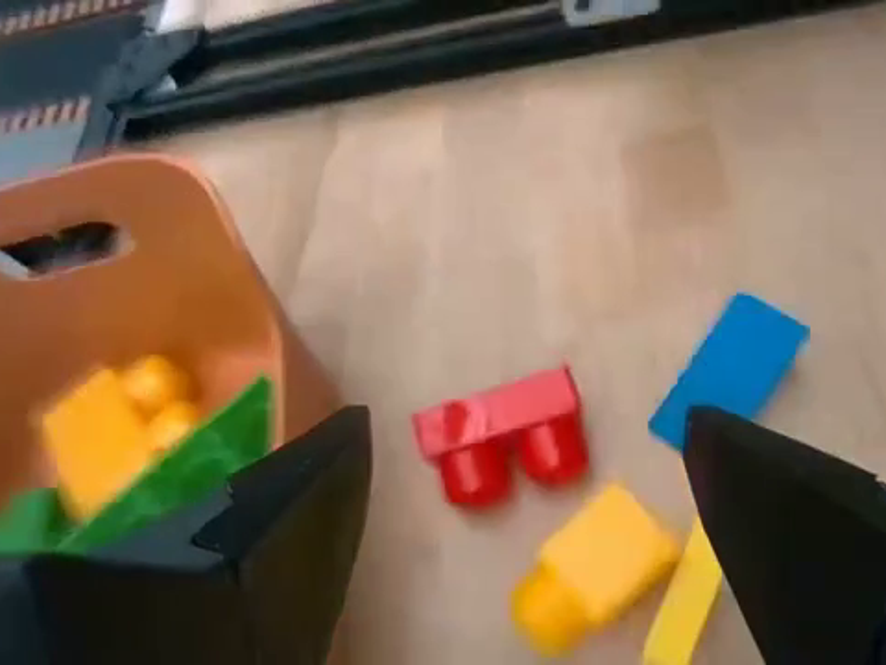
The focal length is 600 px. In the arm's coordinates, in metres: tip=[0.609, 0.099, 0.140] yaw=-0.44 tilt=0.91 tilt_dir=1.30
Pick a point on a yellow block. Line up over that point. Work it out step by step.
Yellow block: pixel (597, 556)
Where the gripper would land: (575, 553)
Gap right in the image ~ 0.007 m
Gap up in the image ~ -0.001 m
Image right, in the arm's axes = (cos(yaw), sin(yaw)) = (cos(-0.44), sin(-0.44)) = (0.905, -0.426)
Image up, in the arm's axes = (-sin(yaw), cos(yaw)) = (0.426, 0.905)
Move = gap right * image right + gap up * image up = 0.007 * (0.905, -0.426) + (-0.001) * (0.426, 0.905) = (0.006, -0.004) m
Target = tip + move = (0.609, 0.099) + (0.006, -0.004) = (0.615, 0.095) m
Distance to move = sqrt(0.006**2 + (-0.004)**2) = 0.007 m
Lined up to begin with (within 0.02 m)? 0.007 < 0.02, so yes
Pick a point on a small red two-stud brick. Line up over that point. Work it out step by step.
Small red two-stud brick: pixel (502, 429)
Where the gripper would land: (575, 553)
Gap right in the image ~ -0.022 m
Gap up in the image ~ 0.045 m
Image right, in the arm's axes = (cos(yaw), sin(yaw)) = (cos(-0.44), sin(-0.44)) = (0.905, -0.426)
Image up, in the arm's axes = (-sin(yaw), cos(yaw)) = (0.426, 0.905)
Move = gap right * image right + gap up * image up = -0.022 * (0.905, -0.426) + 0.045 * (0.426, 0.905) = (-0.001, 0.050) m
Target = tip + move = (0.609, 0.099) + (-0.001, 0.050) = (0.608, 0.149) m
Distance to move = sqrt((-0.001)**2 + 0.050**2) = 0.050 m
Lined up to begin with (within 0.02 m)? 0.050 >= 0.02, so no
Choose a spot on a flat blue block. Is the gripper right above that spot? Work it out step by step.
Flat blue block: pixel (730, 366)
Where the gripper would land: (575, 553)
Gap right in the image ~ 0.062 m
Gap up in the image ~ 0.065 m
Image right, in the arm's axes = (cos(yaw), sin(yaw)) = (cos(-0.44), sin(-0.44)) = (0.905, -0.426)
Image up, in the arm's axes = (-sin(yaw), cos(yaw)) = (0.426, 0.905)
Move = gap right * image right + gap up * image up = 0.062 * (0.905, -0.426) + 0.065 * (0.426, 0.905) = (0.084, 0.032) m
Target = tip + move = (0.609, 0.099) + (0.084, 0.032) = (0.693, 0.131) m
Distance to move = sqrt(0.084**2 + 0.032**2) = 0.090 m
Lined up (within 0.02 m)? 0.090 >= 0.02, so no
